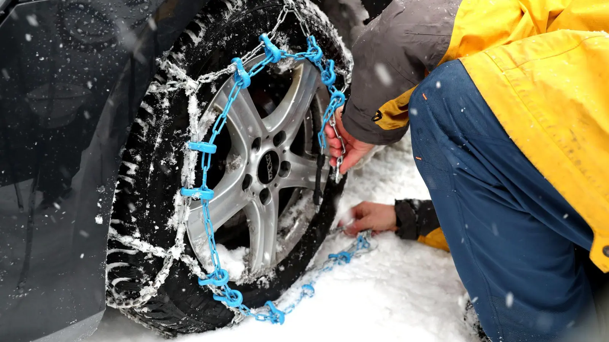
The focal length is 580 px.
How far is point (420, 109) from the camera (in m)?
0.874
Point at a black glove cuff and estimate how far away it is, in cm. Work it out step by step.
Location: (406, 219)
Endpoints: (403, 200), (409, 239)
Size in the image = √((409 - 403)² + (239 - 200)²) = 39 px
Physical size ≈ 9.0 cm
Distance = focal length × physical size / size in the image = 580 × 9.0 / 39 = 133.8 cm
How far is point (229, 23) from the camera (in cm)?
85.9
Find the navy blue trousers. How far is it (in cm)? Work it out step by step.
Location: (497, 214)
Endpoints: (429, 75), (558, 336)
Size in the image = √((558 - 429)² + (336 - 75)²) = 291 px
Physical size ≈ 43.9 cm
Distance = focal length × physical size / size in the image = 580 × 43.9 / 291 = 87.5 cm
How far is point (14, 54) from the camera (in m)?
0.666
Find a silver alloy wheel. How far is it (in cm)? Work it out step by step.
Location: (265, 168)
Endpoints: (233, 279), (298, 62)
Size in the image = √((298 - 233)² + (279 - 62)²) = 227 px
Physical size ≈ 41.0 cm
Distance = focal length × physical size / size in the image = 580 × 41.0 / 227 = 104.8 cm
